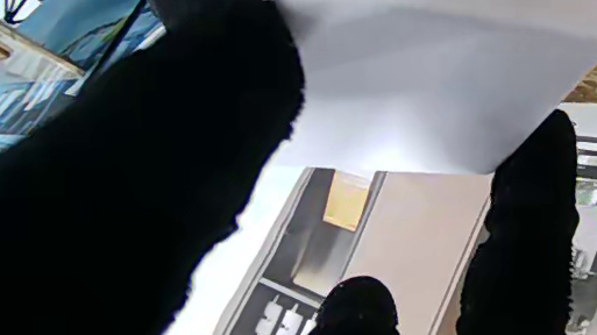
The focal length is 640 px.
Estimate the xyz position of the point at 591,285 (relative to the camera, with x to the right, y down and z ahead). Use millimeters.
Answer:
(344, 142, 709)

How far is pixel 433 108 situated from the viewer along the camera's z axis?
117mm

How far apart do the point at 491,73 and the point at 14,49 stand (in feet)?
7.68

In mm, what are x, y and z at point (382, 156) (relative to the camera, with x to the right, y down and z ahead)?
(18, -2, 135)

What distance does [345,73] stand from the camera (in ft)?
0.35

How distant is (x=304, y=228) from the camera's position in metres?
1.18

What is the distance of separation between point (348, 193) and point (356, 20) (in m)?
1.03

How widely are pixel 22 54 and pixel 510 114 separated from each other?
2.34 metres

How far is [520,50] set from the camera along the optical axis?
0.10 meters

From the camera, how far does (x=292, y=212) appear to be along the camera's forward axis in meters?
1.23

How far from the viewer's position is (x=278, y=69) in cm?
8.6

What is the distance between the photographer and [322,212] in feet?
3.78

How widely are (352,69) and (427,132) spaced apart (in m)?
0.03

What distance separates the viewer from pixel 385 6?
0.09 meters

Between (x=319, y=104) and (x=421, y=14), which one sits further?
(x=319, y=104)
